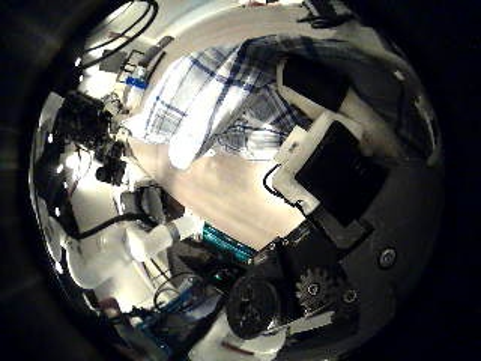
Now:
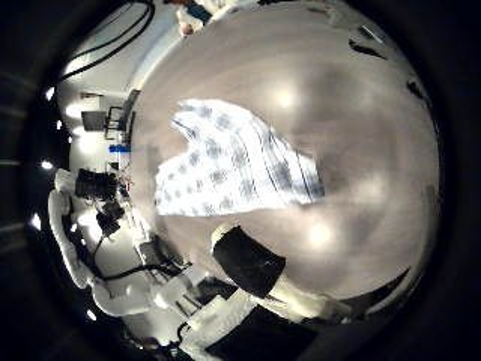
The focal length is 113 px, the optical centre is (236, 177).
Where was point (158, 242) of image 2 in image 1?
[142, 194]
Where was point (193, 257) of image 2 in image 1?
[193, 203]
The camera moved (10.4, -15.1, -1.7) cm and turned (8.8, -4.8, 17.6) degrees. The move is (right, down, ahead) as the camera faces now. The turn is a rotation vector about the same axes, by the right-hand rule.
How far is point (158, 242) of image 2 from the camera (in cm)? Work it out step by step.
Match in image 1: (142, 194)
Lens distortion: too large to triangulate
Depth by eye ~ 130.0 cm
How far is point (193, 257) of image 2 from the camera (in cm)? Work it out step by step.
Match in image 1: (193, 203)
Lens distortion: too large to triangulate
Depth by eye ~ 39.7 cm
